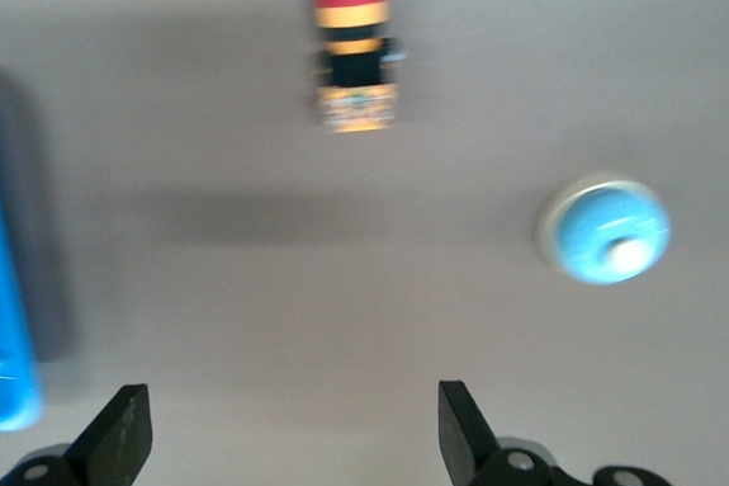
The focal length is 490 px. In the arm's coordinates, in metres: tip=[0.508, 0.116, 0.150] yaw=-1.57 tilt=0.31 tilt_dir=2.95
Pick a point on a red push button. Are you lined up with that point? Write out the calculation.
Red push button: pixel (355, 48)
Where the gripper would land: (321, 205)
Gap right in the image ≈ 0.019 m
Gap up in the image ≈ 0.096 m
Image right, in the arm's axes = (cos(yaw), sin(yaw)) = (cos(-1.57), sin(-1.57)) = (0.001, -1.000)
Image up, in the arm's axes = (-sin(yaw), cos(yaw)) = (1.000, 0.001)
Move = gap right · image right + gap up · image up = 0.019 · (0.001, -1.000) + 0.096 · (1.000, 0.001) = (0.096, -0.019) m
New position = tip + move = (0.508, 0.116) + (0.096, -0.019) = (0.604, 0.097) m
Distance to move = √(0.096² + (-0.019)²) = 0.098 m
Lined up (within 0.02 m)? 0.098 ≥ 0.02, so no
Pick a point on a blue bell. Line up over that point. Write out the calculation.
Blue bell: pixel (602, 227)
Where the gripper would land: (321, 205)
Gap right in the image ≈ 0.158 m
Gap up in the image ≈ 0.002 m
Image right, in the arm's axes = (cos(yaw), sin(yaw)) = (cos(-1.57), sin(-1.57)) = (0.001, -1.000)
Image up, in the arm's axes = (-sin(yaw), cos(yaw)) = (1.000, 0.001)
Move = gap right · image right + gap up · image up = 0.158 · (0.001, -1.000) + 0.002 · (1.000, 0.001) = (0.002, -0.158) m
New position = tip + move = (0.508, 0.116) + (0.002, -0.158) = (0.510, -0.042) m
Distance to move = √(0.002² + (-0.158)²) = 0.158 m
Already lined up (within 0.02 m)? 0.158 ≥ 0.02, so no
